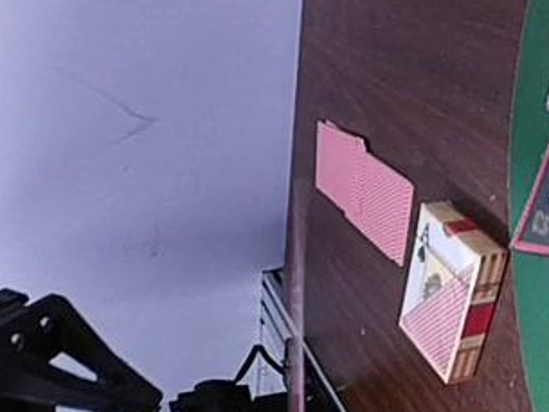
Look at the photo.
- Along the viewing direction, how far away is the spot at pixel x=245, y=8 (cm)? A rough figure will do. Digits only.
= 62
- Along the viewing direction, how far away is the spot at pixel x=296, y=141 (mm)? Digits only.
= 625
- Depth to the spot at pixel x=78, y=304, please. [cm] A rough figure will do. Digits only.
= 72
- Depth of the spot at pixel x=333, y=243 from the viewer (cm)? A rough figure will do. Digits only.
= 56
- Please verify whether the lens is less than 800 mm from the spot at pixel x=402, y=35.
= Yes.
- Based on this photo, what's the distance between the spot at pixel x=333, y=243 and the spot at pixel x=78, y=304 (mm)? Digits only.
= 352
